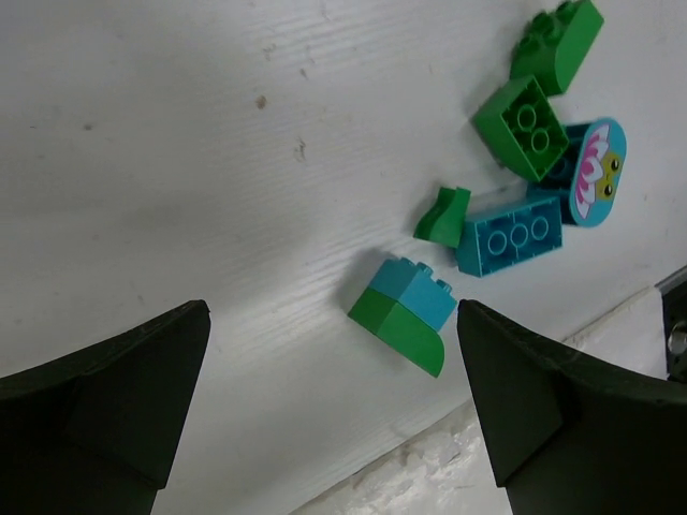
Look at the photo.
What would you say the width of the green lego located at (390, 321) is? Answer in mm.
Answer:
19
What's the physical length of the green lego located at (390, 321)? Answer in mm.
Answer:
54
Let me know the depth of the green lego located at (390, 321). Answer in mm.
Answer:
199
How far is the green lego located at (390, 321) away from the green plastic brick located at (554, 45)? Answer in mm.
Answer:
166
